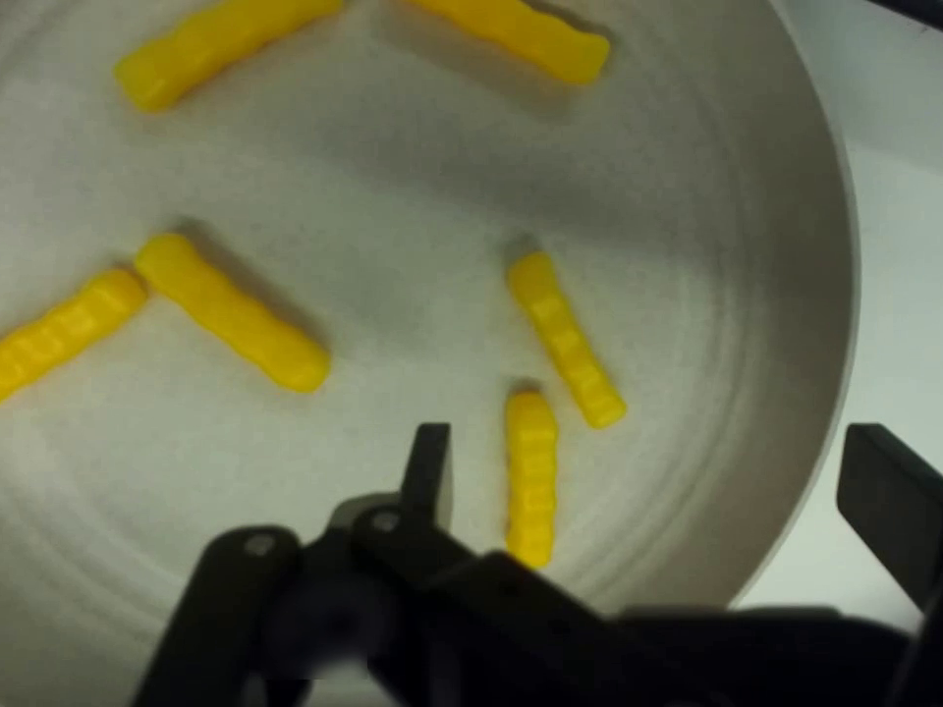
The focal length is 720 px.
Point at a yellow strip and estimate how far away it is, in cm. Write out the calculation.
Pixel: (9, 364)
Endpoints: (27, 324), (53, 366)
Size in the image = sqrt((53 - 27)^2 + (366 - 324)^2) = 49 px
Real size: about 1.2 cm
Depth = focal length * real size / size in the image = 720 * 1.2 / 49 = 17.6 cm
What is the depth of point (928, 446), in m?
0.240
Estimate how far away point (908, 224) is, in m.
0.213
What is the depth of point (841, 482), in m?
0.159
